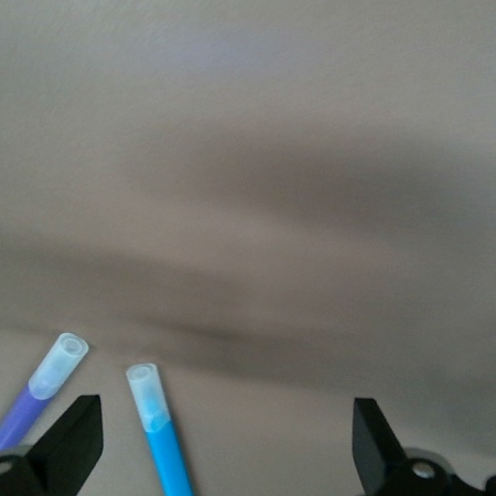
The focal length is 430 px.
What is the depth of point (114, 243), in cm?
19.8
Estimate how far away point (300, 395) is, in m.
0.232
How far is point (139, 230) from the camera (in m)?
0.196
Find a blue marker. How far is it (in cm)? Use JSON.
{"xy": [159, 439], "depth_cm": 23.5}
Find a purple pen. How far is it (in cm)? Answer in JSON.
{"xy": [32, 406], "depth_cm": 22.6}
